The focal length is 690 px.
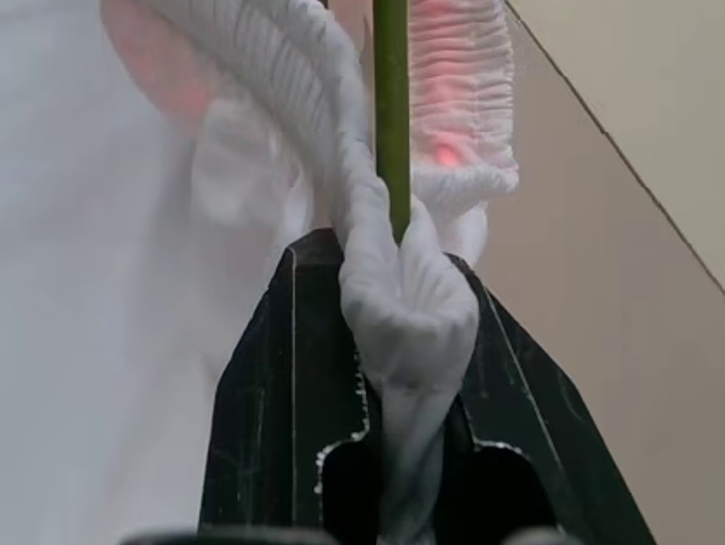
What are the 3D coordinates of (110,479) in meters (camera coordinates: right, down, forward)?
(-0.070, 0.057, 0.190)

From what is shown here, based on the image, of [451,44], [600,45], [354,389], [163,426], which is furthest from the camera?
[600,45]

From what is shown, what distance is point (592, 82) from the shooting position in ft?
1.103

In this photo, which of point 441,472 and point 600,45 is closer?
point 441,472

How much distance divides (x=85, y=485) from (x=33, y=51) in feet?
0.502

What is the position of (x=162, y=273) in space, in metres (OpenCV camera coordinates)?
(-0.064, 0.000, 0.217)

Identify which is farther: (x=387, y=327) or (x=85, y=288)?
(x=85, y=288)

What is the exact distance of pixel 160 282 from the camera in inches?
8.48

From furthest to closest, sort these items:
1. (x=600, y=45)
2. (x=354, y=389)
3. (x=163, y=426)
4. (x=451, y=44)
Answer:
(x=600, y=45) → (x=163, y=426) → (x=451, y=44) → (x=354, y=389)

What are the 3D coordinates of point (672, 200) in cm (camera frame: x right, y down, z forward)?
(14.3, -3.4, 32.6)

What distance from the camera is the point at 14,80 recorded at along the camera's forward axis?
23.1 cm

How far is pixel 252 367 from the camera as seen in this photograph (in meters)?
0.065

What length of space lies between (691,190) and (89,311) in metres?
0.276

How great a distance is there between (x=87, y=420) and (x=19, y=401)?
2.0cm

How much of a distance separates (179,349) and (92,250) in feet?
0.143

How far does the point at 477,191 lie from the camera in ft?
0.361

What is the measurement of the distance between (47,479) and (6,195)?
92mm

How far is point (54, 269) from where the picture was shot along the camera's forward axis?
21.0 centimetres

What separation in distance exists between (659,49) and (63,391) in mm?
340

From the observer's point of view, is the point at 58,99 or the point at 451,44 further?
the point at 58,99

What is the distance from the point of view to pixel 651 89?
1.156ft

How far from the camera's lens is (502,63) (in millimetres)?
116

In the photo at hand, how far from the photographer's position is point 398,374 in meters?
0.063
